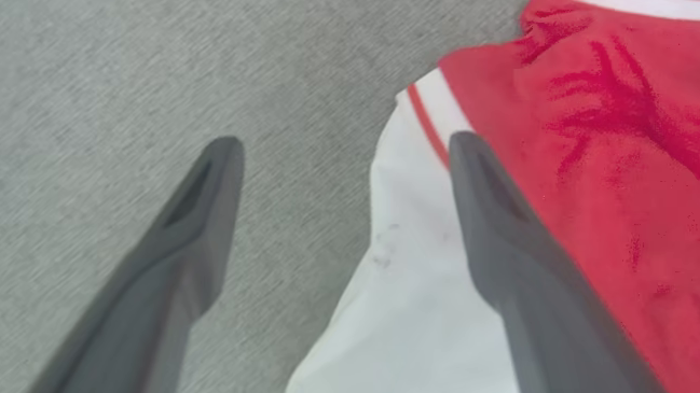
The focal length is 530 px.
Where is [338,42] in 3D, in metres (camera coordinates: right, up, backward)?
(-0.005, 0.058, -0.192)

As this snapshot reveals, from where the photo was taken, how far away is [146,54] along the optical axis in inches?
8.08

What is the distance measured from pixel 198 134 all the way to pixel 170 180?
20mm

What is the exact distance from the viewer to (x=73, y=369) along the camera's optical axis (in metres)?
0.065

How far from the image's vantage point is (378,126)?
0.190 meters

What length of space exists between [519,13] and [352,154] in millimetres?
80

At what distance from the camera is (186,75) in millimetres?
202

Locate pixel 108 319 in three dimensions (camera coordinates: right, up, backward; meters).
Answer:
(-0.031, -0.015, -0.071)

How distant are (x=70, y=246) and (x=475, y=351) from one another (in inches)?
6.06

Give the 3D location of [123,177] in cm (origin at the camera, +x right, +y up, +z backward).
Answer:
(-8.7, 0.8, -20.6)

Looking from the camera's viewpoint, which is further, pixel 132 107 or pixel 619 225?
pixel 132 107

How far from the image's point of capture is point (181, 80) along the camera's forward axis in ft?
0.664

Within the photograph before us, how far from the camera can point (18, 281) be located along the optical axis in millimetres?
213

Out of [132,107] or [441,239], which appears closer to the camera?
[441,239]

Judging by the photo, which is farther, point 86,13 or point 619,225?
point 86,13

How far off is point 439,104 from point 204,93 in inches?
3.57

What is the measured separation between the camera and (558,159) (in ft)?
0.560

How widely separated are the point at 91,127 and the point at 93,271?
56 mm

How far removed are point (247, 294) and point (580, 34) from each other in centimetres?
14.7

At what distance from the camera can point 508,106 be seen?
17.0 centimetres

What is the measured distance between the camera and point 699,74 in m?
0.160
